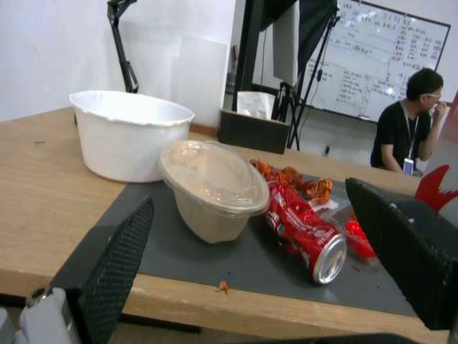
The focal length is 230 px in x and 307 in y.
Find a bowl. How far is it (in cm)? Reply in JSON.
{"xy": [220, 190], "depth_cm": 28.1}
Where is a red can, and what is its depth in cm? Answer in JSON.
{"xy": [309, 237], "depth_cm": 28.5}
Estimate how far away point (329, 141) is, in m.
2.96
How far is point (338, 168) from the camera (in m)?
0.78
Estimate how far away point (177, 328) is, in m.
1.10
